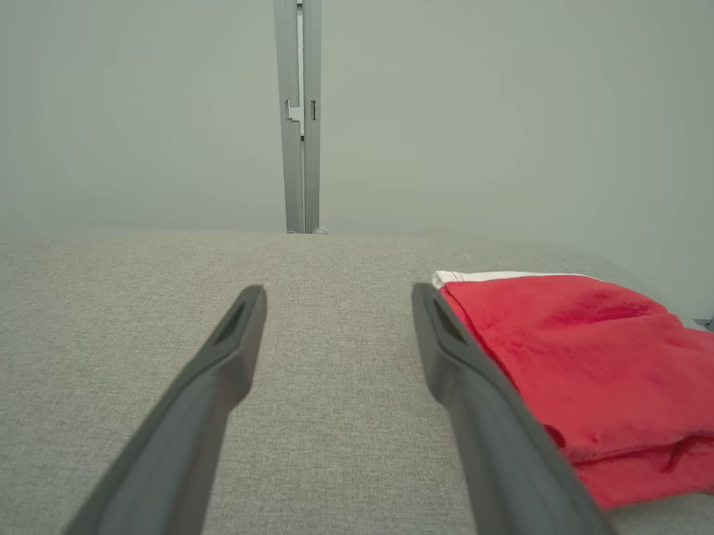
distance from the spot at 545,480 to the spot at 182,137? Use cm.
approx. 73.3 cm
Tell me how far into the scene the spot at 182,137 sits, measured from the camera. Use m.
approx. 0.642 m
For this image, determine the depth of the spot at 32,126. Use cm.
approx. 60.8 cm
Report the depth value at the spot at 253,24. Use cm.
approx. 55.5 cm
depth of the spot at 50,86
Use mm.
approx. 576 mm
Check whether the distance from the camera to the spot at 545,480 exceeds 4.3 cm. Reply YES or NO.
YES
